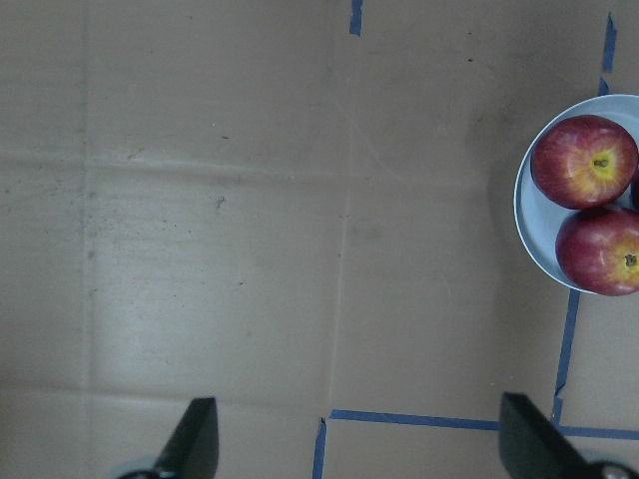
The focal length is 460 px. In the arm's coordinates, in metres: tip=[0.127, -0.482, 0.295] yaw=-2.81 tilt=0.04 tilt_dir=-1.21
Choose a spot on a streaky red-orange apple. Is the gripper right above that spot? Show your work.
Streaky red-orange apple: pixel (584, 160)
Going straight down, the gripper lands at: (337, 282)
Gap right in the image ≈ 0.197 m
Gap up in the image ≈ 0.103 m
Image right, in the arm's axes = (cos(yaw), sin(yaw)) = (cos(-2.81), sin(-2.81)) = (-0.946, -0.326)
Image up, in the arm's axes = (-sin(yaw), cos(yaw)) = (0.326, -0.946)
Move = gap right · image right + gap up · image up = 0.197 · (-0.946, -0.326) + 0.103 · (0.326, -0.946) = (-0.153, -0.162) m
Target = tip + move = (0.127, -0.482) + (-0.153, -0.162) = (-0.026, -0.644) m
Length of the move = √((-0.153)² + (-0.162)²) = 0.223 m
Lined up (within 0.02 m)? 0.223 ≥ 0.02, so no
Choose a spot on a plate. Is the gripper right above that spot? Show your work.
Plate: pixel (540, 219)
Going straight down, the gripper lands at: (337, 282)
Gap right in the image ≈ 0.193 m
Gap up in the image ≈ 0.055 m
Image right, in the arm's axes = (cos(yaw), sin(yaw)) = (cos(-2.81), sin(-2.81)) = (-0.946, -0.326)
Image up, in the arm's axes = (-sin(yaw), cos(yaw)) = (0.326, -0.946)
Move = gap right · image right + gap up · image up = 0.193 · (-0.946, -0.326) + 0.055 · (0.326, -0.946) = (-0.165, -0.115) m
Target = tip + move = (0.127, -0.482) + (-0.165, -0.115) = (-0.038, -0.597) m
Length of the move = √((-0.165)² + (-0.115)²) = 0.201 m
Lined up (within 0.02 m)? 0.201 ≥ 0.02, so no
